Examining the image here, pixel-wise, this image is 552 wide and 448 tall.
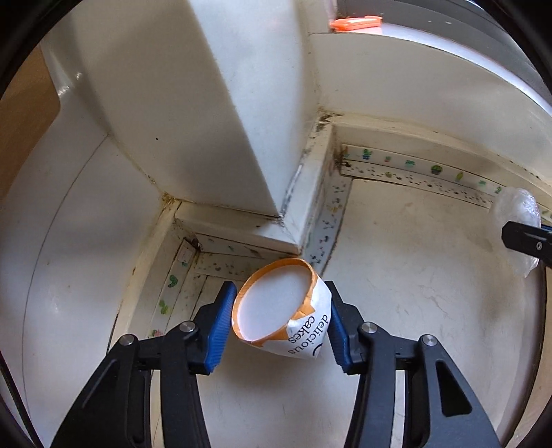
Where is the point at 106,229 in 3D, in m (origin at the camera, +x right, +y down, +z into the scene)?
(-0.106, -0.002, 0.103)

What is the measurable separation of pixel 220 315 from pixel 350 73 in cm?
15.7

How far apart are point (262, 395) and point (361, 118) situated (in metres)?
0.18

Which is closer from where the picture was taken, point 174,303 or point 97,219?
point 97,219

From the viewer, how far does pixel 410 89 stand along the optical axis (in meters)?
0.09

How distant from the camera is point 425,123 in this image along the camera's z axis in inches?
4.15

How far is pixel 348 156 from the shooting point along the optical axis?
144 mm

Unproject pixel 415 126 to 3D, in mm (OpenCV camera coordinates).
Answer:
(97, -74, 110)

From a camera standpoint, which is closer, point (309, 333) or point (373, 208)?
point (309, 333)

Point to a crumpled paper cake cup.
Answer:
(281,310)

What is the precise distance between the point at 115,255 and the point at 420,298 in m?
0.18

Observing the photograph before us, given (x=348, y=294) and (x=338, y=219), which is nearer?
(x=348, y=294)

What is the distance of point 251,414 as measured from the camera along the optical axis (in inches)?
3.23

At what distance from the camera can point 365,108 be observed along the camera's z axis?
0.387 ft

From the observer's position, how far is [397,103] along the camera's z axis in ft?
0.34

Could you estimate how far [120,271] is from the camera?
109mm

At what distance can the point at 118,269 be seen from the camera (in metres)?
0.11

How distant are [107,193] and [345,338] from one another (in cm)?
14.7
